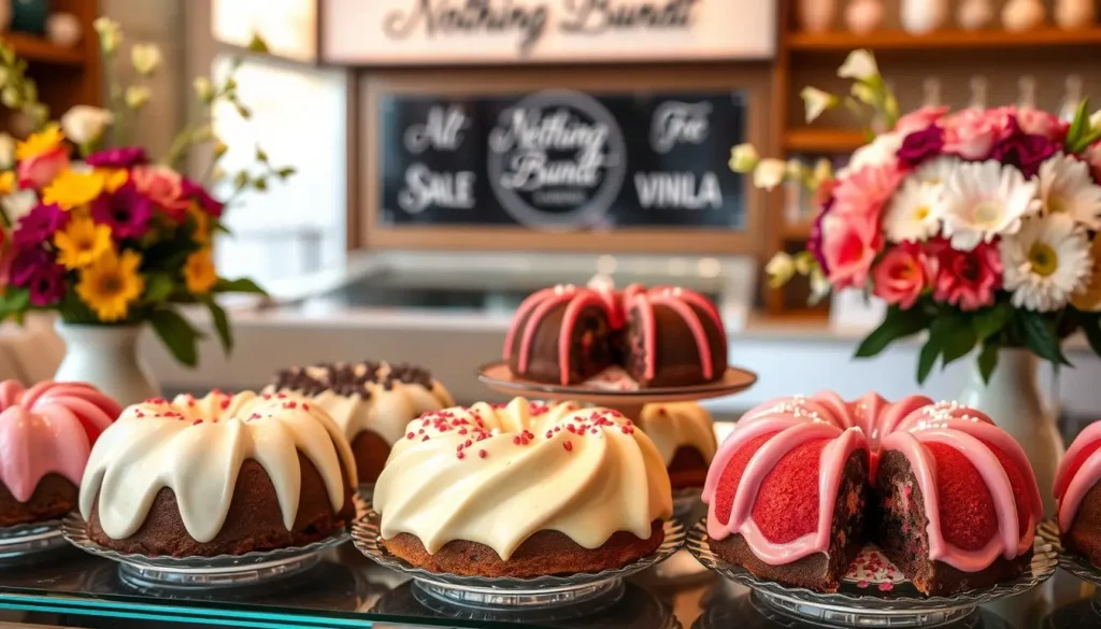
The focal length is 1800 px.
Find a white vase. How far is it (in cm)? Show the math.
Pixel: (1020, 413)
Edges: (999, 352), (1054, 514)
Span in pixels = √((1054 - 999)² + (514 - 352)²) = 171 px
Real span ≈ 16.9 cm
Depth = focal length · real span / span in pixels = 1800 · 16.9 / 171 = 177.9 cm
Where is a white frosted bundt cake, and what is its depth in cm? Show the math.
Pixel: (522, 490)
Edges: (374, 492), (668, 488)
Span in pixels = √((668 - 374)² + (492 - 488)²) = 294 px
Real span ≈ 23.2 cm
Depth = focal length · real span / span in pixels = 1800 · 23.2 / 294 = 142.0 cm
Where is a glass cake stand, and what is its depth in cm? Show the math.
Pixel: (513, 587)
Edges: (358, 547), (672, 554)
Span in pixels = √((672 - 358)² + (554 - 547)²) = 314 px
Real span ≈ 24.5 cm
Depth = focal length · real span / span in pixels = 1800 · 24.5 / 314 = 140.4 cm
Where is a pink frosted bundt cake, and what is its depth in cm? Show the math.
Pixel: (872, 491)
Edges: (706, 485), (1041, 504)
Span in pixels = √((1041 - 706)² + (504 - 485)²) = 336 px
Real span ≈ 25.8 cm
Depth = focal length · real span / span in pixels = 1800 · 25.8 / 336 = 138.2 cm
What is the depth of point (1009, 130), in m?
1.716
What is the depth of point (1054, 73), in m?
4.134
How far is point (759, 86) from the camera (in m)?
4.306
